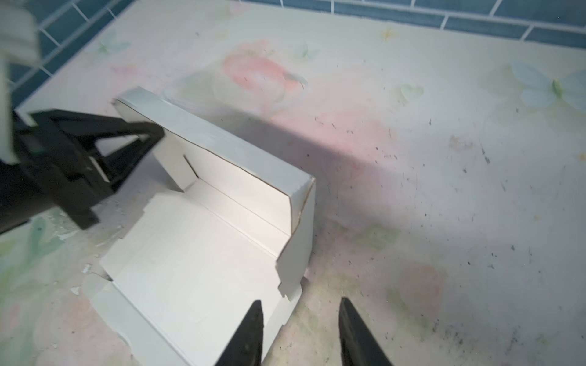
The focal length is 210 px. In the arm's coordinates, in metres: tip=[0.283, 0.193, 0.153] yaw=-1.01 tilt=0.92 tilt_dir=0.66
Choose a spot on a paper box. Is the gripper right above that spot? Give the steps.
Paper box: at (214, 249)
Where the gripper would land: (314, 302)
Gap right in the picture ≈ -0.122 m
Gap up in the picture ≈ 0.055 m
Picture right, in the arm's axes = (cos(yaw), sin(yaw)) = (cos(-1.01), sin(-1.01)) = (0.532, -0.847)
Picture up, in the arm's axes = (-sin(yaw), cos(yaw)) = (0.847, 0.532)
Move = gap right * picture right + gap up * picture up = -0.122 * (0.532, -0.847) + 0.055 * (0.847, 0.532) = (-0.018, 0.133) m
New position = tip + move = (0.283, 0.193) + (-0.018, 0.133) = (0.265, 0.326) m
Distance to move = sqrt((-0.018)^2 + 0.133^2) = 0.134 m
Lined up (within 0.02 m)? 0.134 >= 0.02, so no
